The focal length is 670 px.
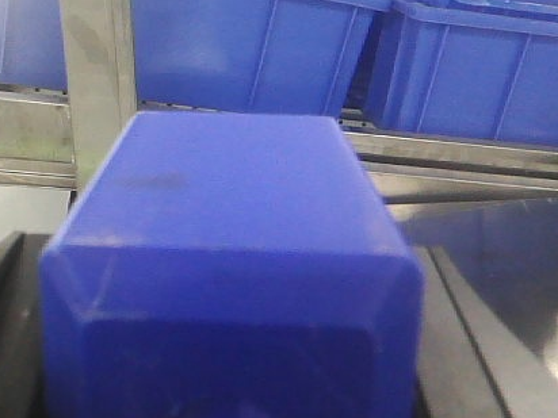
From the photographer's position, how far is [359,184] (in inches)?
3.62

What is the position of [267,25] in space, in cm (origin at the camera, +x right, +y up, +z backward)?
(-1.2, 20.8, -74.1)

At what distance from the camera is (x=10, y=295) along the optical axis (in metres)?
0.093

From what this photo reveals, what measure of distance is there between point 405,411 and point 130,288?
0.034 meters

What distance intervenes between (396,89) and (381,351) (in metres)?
0.737

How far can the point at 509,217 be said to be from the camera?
2.460 ft

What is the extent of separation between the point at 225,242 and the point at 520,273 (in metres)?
0.614

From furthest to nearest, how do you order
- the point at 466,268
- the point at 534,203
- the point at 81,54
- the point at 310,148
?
the point at 534,203, the point at 466,268, the point at 81,54, the point at 310,148

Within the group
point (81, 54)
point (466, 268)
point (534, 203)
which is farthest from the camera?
point (534, 203)

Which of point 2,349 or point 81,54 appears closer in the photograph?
point 2,349

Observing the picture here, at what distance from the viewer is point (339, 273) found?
0.073m

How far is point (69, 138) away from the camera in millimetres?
666

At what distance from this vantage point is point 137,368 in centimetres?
7.4

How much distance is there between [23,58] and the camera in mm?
661

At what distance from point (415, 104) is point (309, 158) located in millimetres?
713

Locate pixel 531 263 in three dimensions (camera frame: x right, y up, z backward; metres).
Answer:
(0.233, -0.048, -0.664)

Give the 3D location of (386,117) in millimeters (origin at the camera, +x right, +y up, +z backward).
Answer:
(127, 110, -802)

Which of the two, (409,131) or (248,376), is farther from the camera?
(409,131)

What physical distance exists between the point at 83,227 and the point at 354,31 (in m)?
0.740

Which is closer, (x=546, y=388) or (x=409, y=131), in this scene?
(x=546, y=388)

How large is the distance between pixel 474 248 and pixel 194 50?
1.170 feet

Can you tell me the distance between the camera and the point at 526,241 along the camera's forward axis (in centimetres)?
70.3

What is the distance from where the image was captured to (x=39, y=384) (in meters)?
0.080
